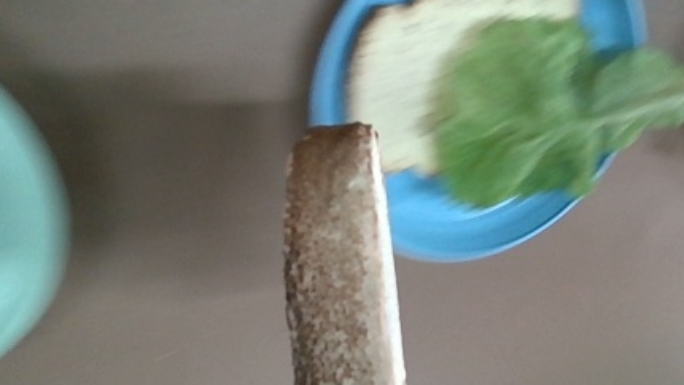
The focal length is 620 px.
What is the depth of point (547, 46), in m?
0.331
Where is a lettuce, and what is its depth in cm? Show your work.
Location: (530, 104)
Edges: (580, 24), (580, 196)
Size in the image = 196 - 24 = 172 px
Actual size: about 9.9 cm
Distance from the camera = focal length * actual size / size in the image = 620 * 9.9 / 172 = 35.7 cm
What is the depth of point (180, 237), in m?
0.333
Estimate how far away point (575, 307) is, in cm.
48.2
